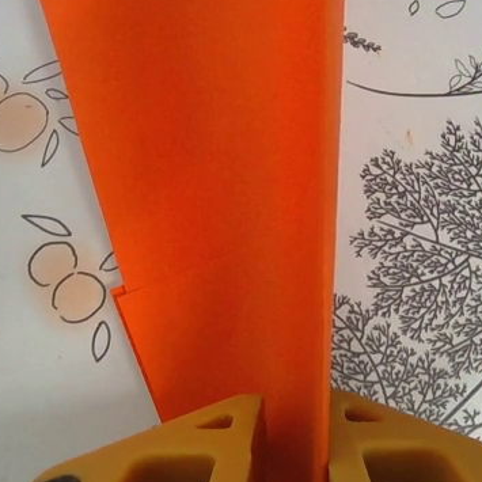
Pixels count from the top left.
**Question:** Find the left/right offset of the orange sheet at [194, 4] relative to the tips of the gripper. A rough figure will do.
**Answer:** 2 cm left

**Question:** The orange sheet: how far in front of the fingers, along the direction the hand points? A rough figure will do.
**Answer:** About 5 cm

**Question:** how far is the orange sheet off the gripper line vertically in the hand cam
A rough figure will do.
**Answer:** 6 cm up

